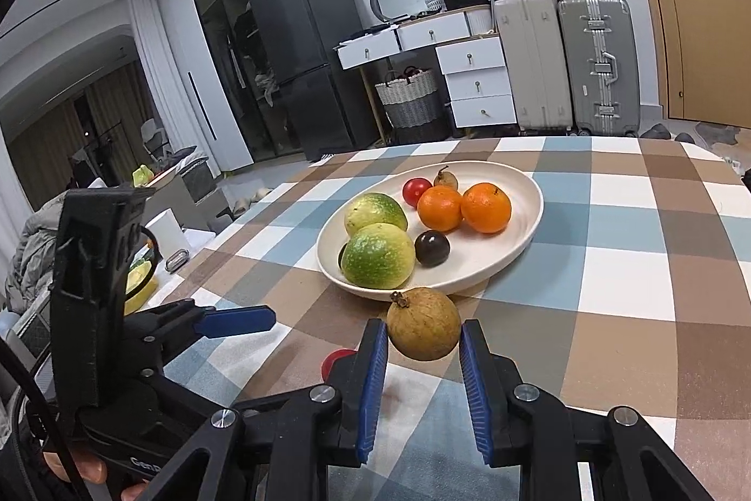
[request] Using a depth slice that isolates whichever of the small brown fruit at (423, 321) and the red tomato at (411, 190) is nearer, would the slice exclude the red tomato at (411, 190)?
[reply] yes
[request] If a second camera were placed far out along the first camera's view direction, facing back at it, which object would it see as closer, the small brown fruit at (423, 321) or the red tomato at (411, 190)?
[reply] the red tomato
